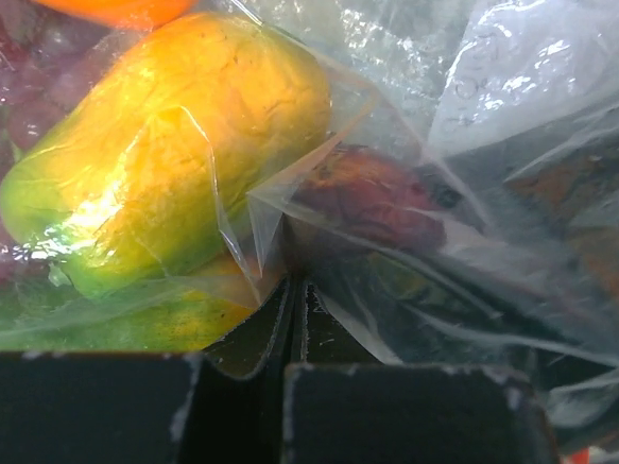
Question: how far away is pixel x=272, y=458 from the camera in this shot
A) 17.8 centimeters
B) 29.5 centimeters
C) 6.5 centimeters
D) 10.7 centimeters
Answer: C) 6.5 centimeters

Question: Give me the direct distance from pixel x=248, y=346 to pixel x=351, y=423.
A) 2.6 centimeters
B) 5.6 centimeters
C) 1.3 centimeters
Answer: B) 5.6 centimeters

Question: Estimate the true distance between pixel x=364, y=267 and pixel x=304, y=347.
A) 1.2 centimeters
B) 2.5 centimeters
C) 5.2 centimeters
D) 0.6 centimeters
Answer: C) 5.2 centimeters

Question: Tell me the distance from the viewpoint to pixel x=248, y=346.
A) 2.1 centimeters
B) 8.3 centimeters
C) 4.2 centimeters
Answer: B) 8.3 centimeters

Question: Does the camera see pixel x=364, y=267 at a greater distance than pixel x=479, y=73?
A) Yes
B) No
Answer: B) No

